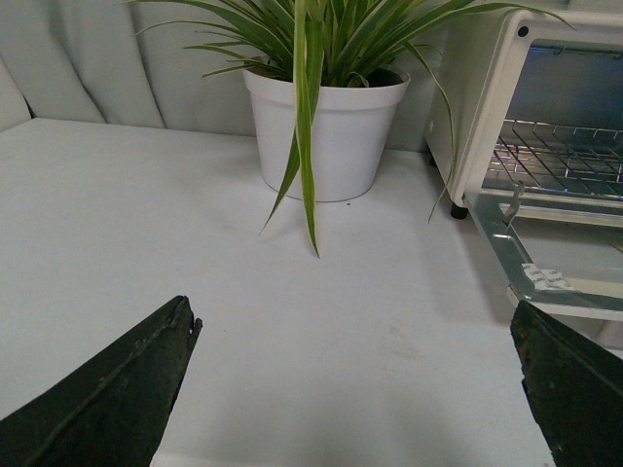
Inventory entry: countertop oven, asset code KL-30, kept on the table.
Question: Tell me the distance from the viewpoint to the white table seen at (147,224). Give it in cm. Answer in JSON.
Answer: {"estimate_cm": 38.5}

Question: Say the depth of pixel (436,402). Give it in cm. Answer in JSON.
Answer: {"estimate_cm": 23.7}

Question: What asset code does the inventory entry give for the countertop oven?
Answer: The asset code given is KL-30.

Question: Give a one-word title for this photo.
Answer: Tabletop

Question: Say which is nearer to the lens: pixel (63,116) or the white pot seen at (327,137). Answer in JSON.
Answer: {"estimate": "white pot seen at (327,137)"}

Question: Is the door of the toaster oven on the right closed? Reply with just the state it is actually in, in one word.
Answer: Open

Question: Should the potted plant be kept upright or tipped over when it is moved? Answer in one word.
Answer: Upright

